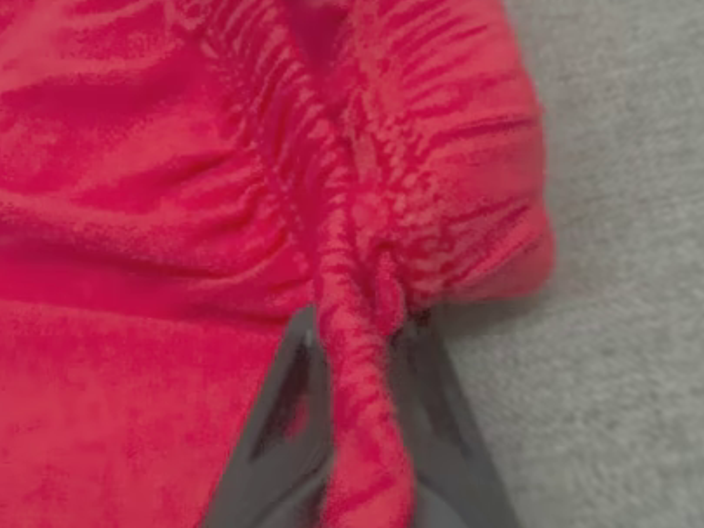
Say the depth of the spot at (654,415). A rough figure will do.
About 9cm.
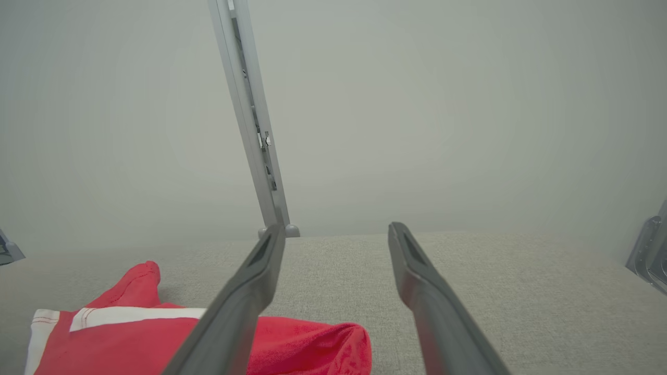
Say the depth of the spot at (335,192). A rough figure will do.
About 67cm.
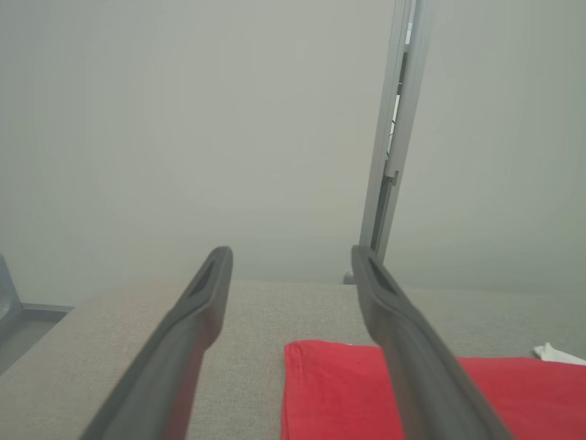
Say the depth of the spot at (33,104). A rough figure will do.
About 63cm.
